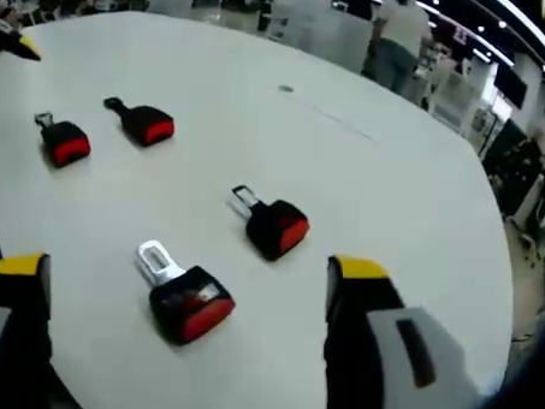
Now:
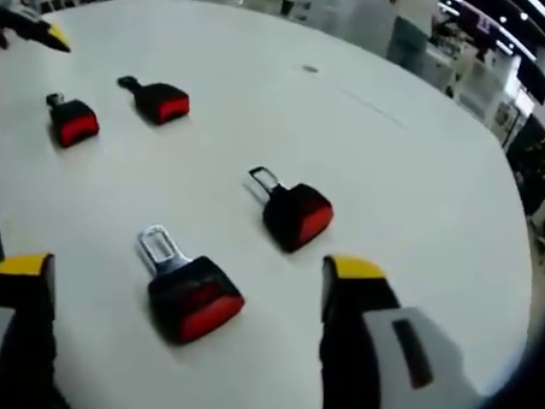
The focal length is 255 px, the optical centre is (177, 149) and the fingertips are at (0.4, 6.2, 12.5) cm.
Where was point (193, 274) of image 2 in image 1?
[188, 282]
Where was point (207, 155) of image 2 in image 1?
[192, 175]
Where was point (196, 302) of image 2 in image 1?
[193, 306]
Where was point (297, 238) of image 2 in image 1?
[278, 248]
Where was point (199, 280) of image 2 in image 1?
[194, 287]
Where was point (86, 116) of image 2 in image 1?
[77, 137]
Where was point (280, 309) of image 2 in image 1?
[267, 311]
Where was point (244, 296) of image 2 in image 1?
[235, 300]
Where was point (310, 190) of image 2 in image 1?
[288, 206]
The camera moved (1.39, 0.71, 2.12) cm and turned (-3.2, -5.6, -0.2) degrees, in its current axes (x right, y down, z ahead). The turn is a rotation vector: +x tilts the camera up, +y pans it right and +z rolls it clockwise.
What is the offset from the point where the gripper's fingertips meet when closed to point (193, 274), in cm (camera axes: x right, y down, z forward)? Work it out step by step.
In image 1: (188, 282)
Lens distortion: significant, but it mostly cancels in the depth
With the camera's turn undone = (188, 282) rotated by (3.2, 5.6, 0.2) degrees = (212, 266)
Shift in x = 212 - 193 = 19 px
Pixels from centre = 212 - 177 = 35 px
Depth = (focal length × move right - pixels from centre × move ahead) / shift = (255 × 1.39 - 35 × 2.12) / 19 = (354.45 - 74.2) / 19 = 280.25 / 19 = 14.8 cm
Right of the camera ≈ 1.0 cm
Down from the camera ≈ 8.0 cm
From the fingertips = (right, down, depth) - fingertips = (1.0, 8.0, 14.8) - (0.4, 6.2, 12.5) = (0.6, 1.8, 2.3) cm
Between the fingers? no
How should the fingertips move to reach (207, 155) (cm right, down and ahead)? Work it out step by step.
In image 1: (192, 175)
Lens distortion: small
With the camera's turn undone = (192, 175) rotated by (3.2, 5.6, 0.2) degrees = (217, 161)
Shift in x = 217 - 207 = 10 px
Pixels from centre = 217 - 177 = 40 px
Depth = (focal length × move right - pixels from centre × move ahead) / shift = (255 × 1.39 - 40 × 2.12) / 10 = (354.45 - 84.8) / 10 = 269.65 / 10 = 27.0 cm
Right of the camera = (x - centre x) × depth / focal length = (207 - 177) × 27.0 / 255 = 3.2 cm
Down from the camera = (y - centre y) × depth / focal length = (155 - 149) × 27.0 / 255 = 0.6 cm
From the fingertips = (right, down, depth) - fingertips = (3.2, 0.6, 27.0) - (0.4, 6.2, 12.5) = (2.8, -5.6, 14.5) cm
Between the fingers? no
